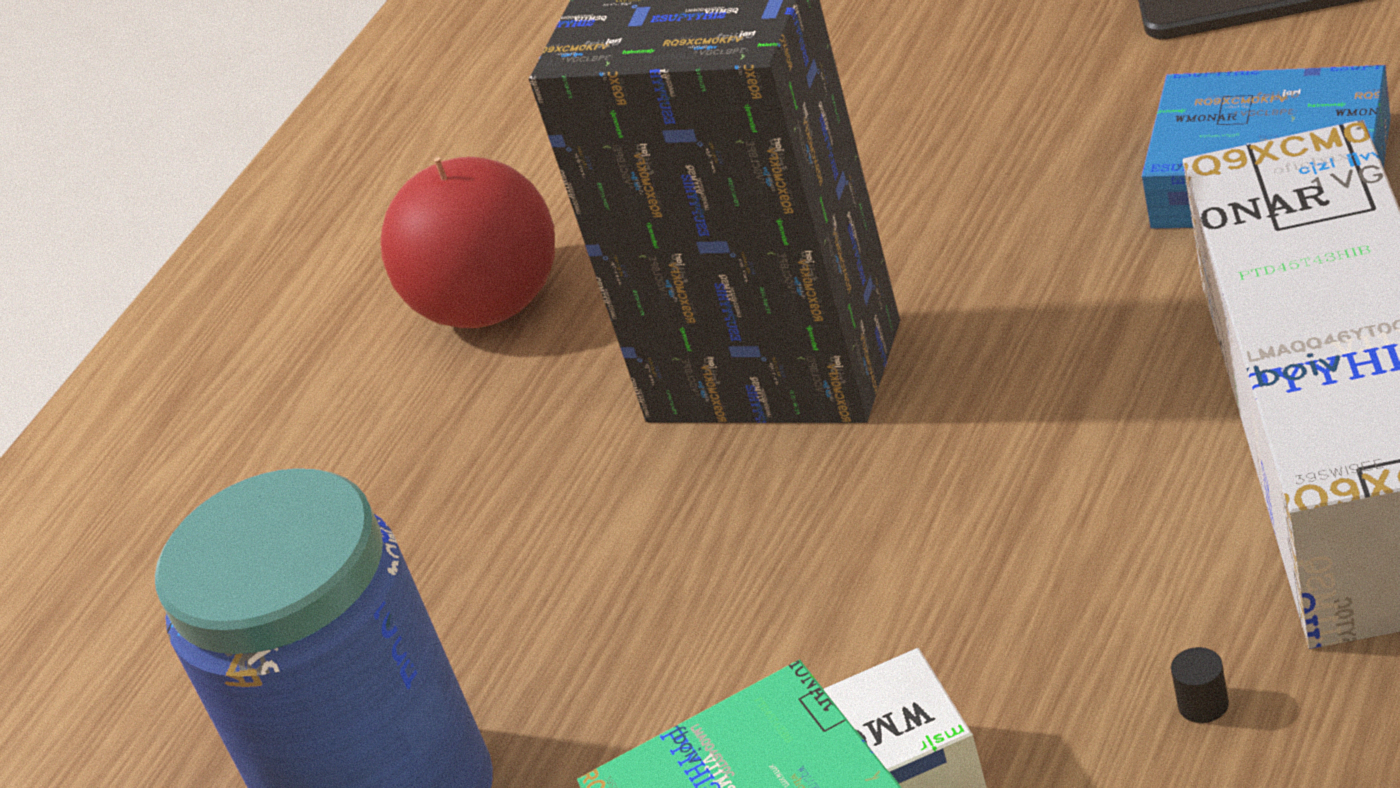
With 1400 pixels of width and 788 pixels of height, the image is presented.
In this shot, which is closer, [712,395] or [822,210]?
[822,210]

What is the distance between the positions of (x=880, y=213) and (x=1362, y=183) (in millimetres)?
236

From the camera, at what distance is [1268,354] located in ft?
2.984

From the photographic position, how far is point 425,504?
106.3 centimetres

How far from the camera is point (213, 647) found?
2.758 ft

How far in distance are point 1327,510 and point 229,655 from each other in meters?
0.355

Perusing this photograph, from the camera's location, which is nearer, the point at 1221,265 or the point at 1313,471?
the point at 1313,471

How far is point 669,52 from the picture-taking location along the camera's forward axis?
37.41 inches

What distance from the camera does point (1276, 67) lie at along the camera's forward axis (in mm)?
1147

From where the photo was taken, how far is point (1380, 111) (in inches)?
41.93

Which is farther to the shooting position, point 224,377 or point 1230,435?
point 224,377

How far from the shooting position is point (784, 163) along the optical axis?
3.137 feet

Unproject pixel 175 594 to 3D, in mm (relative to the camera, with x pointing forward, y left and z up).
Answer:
(848, 168, -64)

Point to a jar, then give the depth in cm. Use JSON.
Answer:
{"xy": [314, 641], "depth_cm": 84.0}

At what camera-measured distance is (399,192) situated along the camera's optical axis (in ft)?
3.687

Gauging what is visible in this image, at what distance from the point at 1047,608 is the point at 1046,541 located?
0.034 meters

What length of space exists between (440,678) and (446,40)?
525 mm

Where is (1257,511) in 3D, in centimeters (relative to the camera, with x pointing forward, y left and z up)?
(94.7, -19.9, -4.2)
